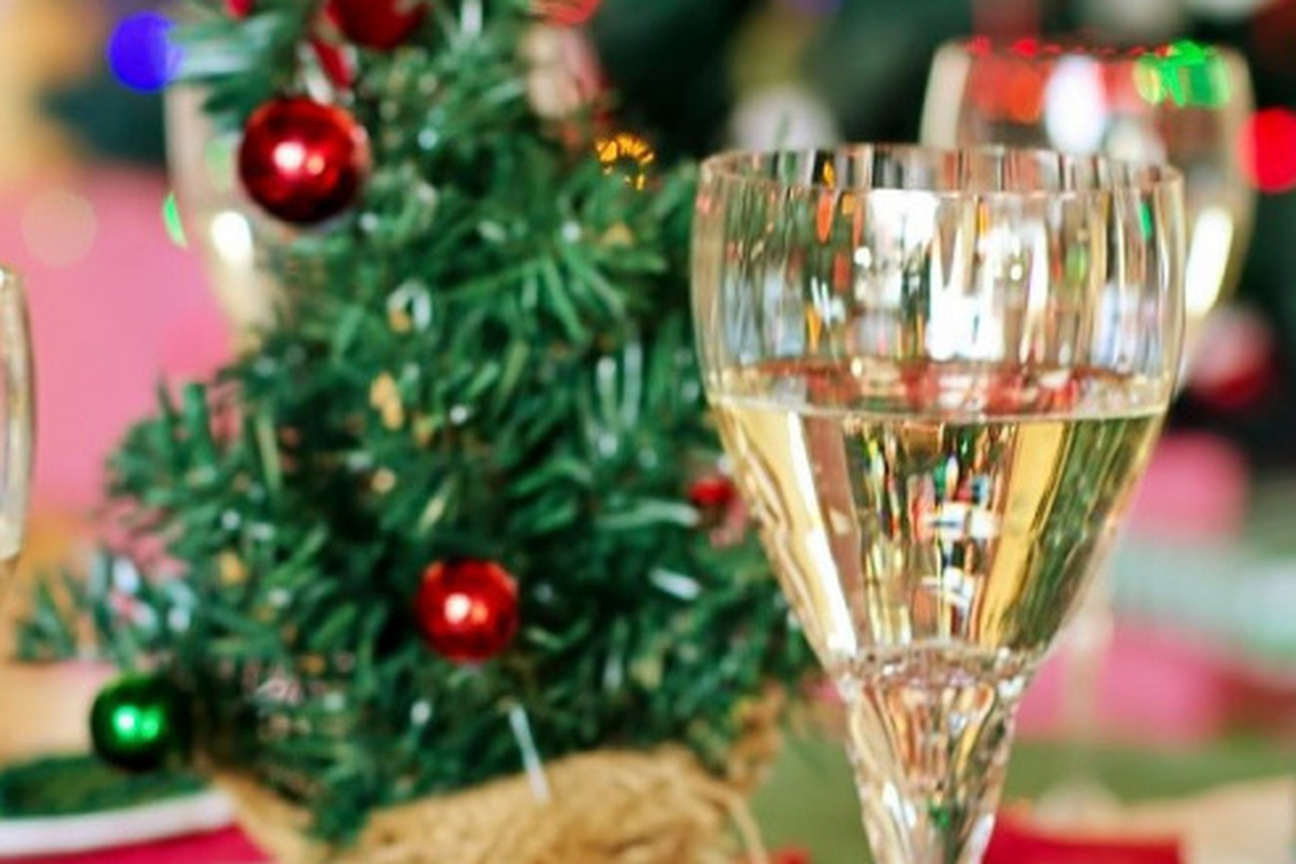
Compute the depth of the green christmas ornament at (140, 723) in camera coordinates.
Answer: Estimated at 82 cm.
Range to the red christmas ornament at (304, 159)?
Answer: I'd estimate 81 cm.
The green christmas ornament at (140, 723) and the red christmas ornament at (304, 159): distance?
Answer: Approximately 11 cm.
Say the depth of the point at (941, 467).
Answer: 72 cm.
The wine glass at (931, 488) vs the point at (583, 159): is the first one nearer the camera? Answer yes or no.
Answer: Yes
